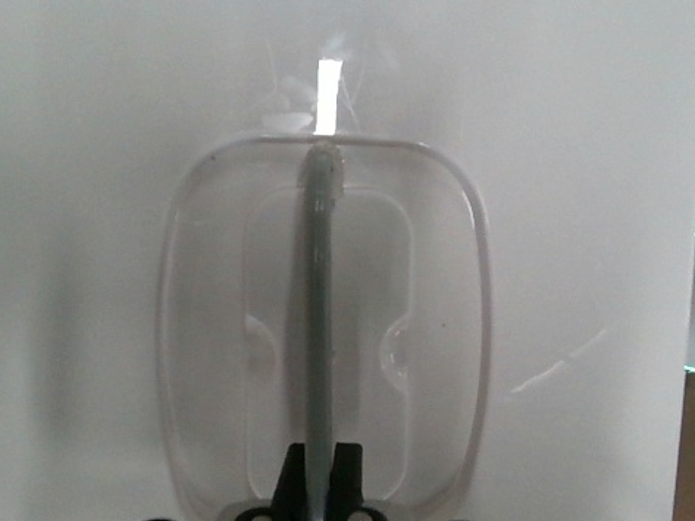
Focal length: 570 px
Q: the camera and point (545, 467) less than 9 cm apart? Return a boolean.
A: false
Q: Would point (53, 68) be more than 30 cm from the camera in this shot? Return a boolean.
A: false
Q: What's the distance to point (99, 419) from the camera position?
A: 19.0 cm
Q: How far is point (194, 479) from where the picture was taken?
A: 19.6 cm
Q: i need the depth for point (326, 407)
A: 18.5 cm
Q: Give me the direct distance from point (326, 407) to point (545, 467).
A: 8.9 cm
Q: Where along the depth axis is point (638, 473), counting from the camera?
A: 21.0 cm
